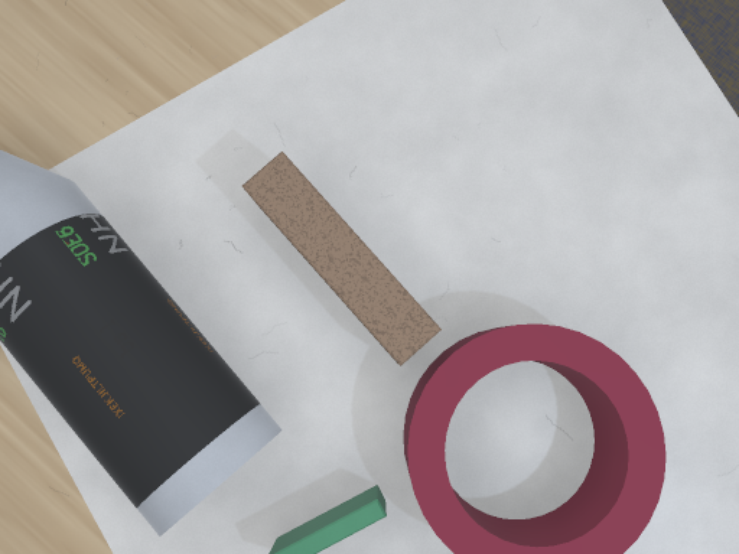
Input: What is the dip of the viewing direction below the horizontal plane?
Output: 85°.
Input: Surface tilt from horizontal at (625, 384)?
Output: 0°.
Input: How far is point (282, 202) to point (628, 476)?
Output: 184 mm.
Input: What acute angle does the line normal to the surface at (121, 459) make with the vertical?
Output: 32°.
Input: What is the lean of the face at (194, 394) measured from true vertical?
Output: 52°.
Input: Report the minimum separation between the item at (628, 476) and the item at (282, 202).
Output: 11 mm.
